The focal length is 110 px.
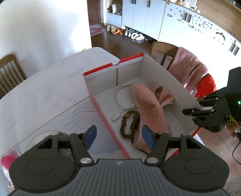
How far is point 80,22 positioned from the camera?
0.935 metres

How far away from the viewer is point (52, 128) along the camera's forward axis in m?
0.299

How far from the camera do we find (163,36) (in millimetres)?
1612

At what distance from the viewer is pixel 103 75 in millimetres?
317

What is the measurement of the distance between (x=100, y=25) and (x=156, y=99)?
305.0 centimetres

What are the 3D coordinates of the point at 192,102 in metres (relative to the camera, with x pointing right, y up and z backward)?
(0.186, -0.003, -0.241)

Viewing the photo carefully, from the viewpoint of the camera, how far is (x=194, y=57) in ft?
1.561

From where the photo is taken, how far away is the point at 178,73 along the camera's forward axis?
0.577 m

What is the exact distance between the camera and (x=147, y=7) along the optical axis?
1.418 metres

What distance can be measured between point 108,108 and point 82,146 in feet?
0.873

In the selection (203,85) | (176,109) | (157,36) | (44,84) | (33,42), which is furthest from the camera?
(157,36)

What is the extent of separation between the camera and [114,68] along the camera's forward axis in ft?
1.049

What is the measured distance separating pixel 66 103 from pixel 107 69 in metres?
0.180

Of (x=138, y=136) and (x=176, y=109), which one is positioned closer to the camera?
(x=138, y=136)

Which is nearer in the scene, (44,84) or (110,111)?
(110,111)

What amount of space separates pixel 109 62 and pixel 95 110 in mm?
237

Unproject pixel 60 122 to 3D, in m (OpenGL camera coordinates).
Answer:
(-0.184, -0.066, -0.313)
